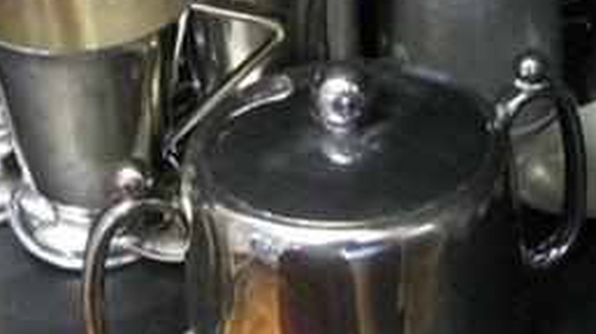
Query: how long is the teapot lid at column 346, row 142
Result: Around 10.2 cm.
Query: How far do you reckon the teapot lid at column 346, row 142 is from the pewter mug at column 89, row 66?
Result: Around 10.8 cm.
